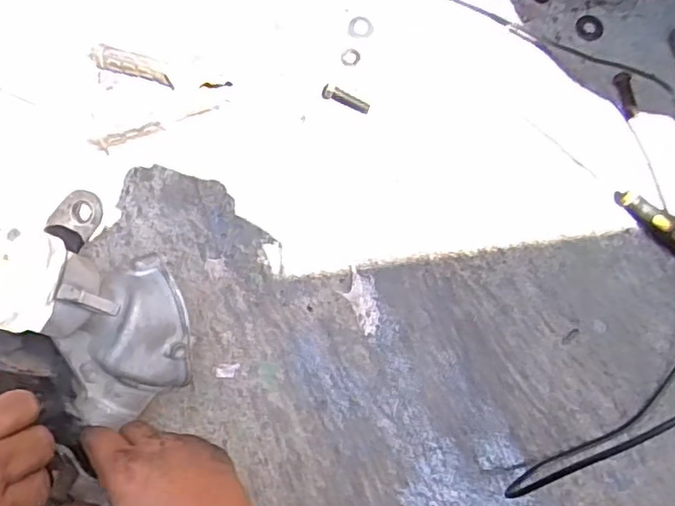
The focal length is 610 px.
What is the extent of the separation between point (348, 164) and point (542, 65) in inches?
9.04

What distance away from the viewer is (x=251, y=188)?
1.886 ft

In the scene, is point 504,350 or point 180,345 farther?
point 504,350

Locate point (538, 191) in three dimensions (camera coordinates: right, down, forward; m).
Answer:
(0.194, -0.059, 0.599)

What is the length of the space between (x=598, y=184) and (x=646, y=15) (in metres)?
0.21

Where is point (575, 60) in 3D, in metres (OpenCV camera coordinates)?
(0.244, -0.198, 0.637)

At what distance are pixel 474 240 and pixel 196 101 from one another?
0.961 ft

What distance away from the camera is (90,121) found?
57.6 cm

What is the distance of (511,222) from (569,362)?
0.14 m

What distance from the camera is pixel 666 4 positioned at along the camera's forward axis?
669mm

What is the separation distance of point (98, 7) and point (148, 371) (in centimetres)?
39.4

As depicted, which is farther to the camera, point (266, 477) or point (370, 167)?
point (370, 167)

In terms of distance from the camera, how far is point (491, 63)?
2.065ft

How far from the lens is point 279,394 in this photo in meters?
0.53

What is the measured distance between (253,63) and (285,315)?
0.837 feet

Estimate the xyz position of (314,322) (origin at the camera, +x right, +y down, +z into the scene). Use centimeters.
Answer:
(-2.1, 6.3, 54.6)

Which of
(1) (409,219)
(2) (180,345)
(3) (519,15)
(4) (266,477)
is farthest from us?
(3) (519,15)

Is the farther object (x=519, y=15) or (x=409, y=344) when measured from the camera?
(x=519, y=15)

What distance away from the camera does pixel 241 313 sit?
541 millimetres

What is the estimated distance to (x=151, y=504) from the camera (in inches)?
13.19

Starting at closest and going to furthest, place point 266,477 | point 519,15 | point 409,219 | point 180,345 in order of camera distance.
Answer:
point 180,345 → point 266,477 → point 409,219 → point 519,15

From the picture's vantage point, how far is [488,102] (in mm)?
616

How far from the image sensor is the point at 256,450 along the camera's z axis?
512 mm
